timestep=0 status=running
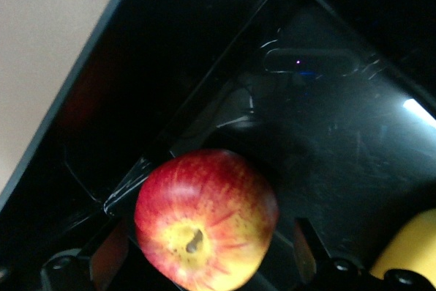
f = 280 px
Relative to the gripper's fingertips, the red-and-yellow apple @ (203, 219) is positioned 0.000 metres to the left, 0.025 metres up and 0.037 metres back.
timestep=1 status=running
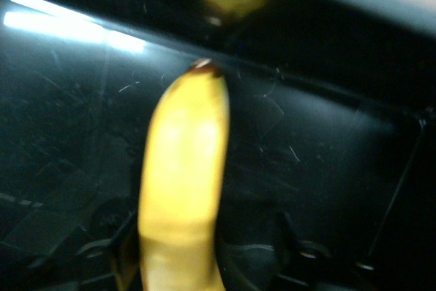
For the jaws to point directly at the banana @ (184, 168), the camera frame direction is up.
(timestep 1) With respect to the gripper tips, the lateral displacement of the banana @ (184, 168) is 0.010 metres to the left.
